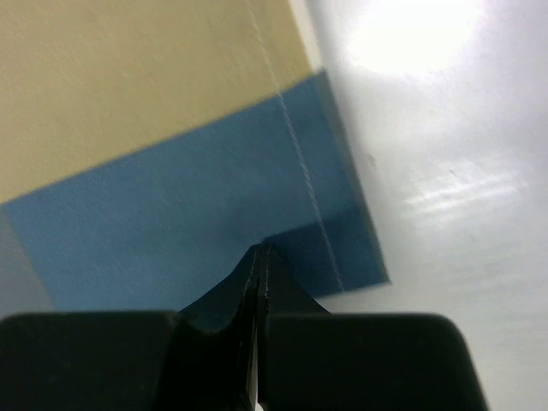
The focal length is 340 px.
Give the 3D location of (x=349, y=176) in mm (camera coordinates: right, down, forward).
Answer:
(29, -12, 132)

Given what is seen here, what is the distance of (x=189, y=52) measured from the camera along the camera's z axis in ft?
0.42

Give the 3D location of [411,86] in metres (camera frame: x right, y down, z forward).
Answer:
(0.047, -0.043, 0.117)

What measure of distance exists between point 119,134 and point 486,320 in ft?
0.57

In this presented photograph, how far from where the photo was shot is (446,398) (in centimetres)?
2.9

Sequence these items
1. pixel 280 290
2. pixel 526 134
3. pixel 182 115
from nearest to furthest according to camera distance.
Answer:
pixel 280 290 → pixel 526 134 → pixel 182 115

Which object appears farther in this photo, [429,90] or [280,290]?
[429,90]

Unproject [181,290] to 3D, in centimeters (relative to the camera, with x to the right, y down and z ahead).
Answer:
(-4.7, 4.1, 16.8)

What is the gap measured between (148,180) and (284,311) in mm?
101

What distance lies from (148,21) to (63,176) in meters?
0.08

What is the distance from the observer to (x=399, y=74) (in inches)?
4.61

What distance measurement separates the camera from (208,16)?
0.406ft

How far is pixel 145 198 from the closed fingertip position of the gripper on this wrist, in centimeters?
6.0

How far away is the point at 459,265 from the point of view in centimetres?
13.4

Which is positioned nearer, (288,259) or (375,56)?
(375,56)

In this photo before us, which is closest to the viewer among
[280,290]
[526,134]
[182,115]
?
[280,290]

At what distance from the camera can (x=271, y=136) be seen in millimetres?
133

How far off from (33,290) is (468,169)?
227mm

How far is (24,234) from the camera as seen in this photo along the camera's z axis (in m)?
0.18

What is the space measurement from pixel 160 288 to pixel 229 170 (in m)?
0.07

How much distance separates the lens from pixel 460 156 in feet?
0.40

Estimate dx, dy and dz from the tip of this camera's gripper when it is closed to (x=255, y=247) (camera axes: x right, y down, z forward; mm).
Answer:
(-3, -3, -11)

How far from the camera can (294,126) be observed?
0.425ft

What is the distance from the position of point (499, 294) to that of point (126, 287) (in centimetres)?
17.2

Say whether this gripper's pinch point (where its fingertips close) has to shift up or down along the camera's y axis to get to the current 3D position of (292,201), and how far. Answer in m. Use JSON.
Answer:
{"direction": "up", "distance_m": 0.022}

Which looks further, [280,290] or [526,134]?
[526,134]

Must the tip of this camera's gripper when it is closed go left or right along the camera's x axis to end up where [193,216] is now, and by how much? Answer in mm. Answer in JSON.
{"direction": "left", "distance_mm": 31}
